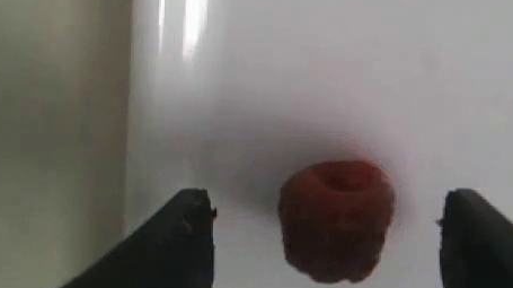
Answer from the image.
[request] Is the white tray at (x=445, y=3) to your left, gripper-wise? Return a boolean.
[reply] False
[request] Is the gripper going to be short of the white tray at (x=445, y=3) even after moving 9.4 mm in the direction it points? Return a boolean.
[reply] True
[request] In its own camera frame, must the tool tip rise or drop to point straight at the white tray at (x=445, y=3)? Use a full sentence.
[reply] In the gripper's camera frame, the direction toward the white tray at (x=445, y=3) is up.
